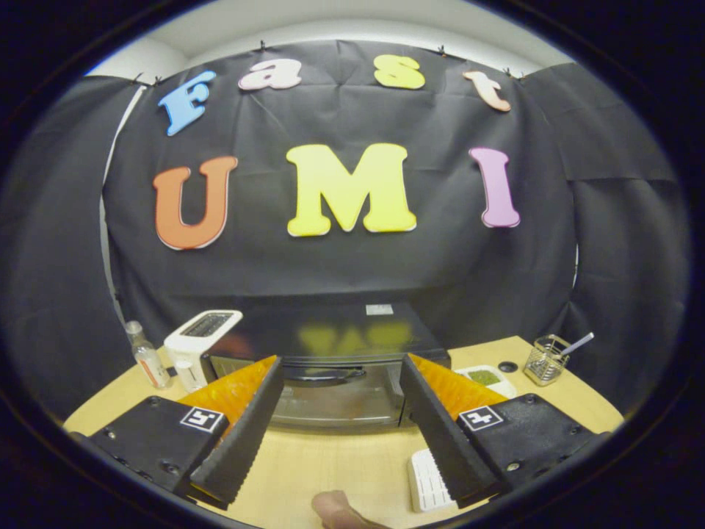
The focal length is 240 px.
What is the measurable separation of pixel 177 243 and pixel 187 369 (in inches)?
18.00

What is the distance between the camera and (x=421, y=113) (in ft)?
1.99

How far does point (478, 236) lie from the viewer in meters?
0.64

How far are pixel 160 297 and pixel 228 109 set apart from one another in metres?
0.76

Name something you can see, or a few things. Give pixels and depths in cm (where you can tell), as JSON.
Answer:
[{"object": "white pop-up toaster", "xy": [201, 342], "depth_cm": 34.5}, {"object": "black toaster oven", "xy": [337, 345], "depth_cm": 29.8}, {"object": "small bottle", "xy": [146, 356]}, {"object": "utensil", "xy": [546, 358]}]

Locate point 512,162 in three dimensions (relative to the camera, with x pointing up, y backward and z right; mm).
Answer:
(413, -613, 569)

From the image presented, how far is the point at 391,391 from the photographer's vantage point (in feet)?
0.88

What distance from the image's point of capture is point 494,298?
2.189 ft

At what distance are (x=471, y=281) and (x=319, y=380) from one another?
584 millimetres

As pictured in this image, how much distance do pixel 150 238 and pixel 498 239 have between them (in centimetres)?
112.4

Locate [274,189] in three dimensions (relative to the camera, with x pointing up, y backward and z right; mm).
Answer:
(238, -601, -215)

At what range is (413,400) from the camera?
4.18 inches

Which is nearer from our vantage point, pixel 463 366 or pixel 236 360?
pixel 236 360

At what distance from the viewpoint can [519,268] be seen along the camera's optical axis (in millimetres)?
661

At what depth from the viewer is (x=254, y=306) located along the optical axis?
0.61 metres

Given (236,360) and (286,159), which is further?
(286,159)

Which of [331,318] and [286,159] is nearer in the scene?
[331,318]

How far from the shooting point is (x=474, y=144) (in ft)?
2.02
